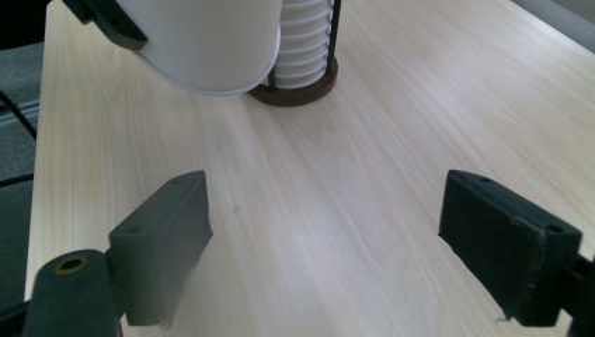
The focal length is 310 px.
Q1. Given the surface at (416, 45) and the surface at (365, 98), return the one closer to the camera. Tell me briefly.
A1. Closer: the surface at (365, 98)

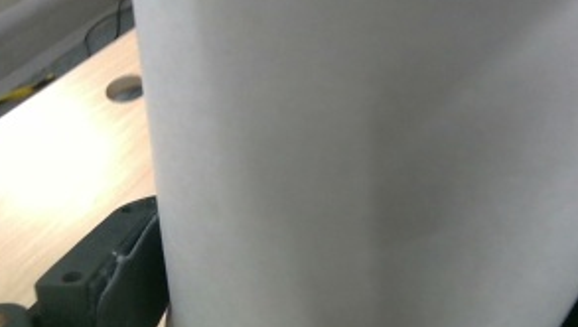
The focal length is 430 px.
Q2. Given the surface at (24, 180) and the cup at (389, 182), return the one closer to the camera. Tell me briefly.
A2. Closer: the cup at (389, 182)

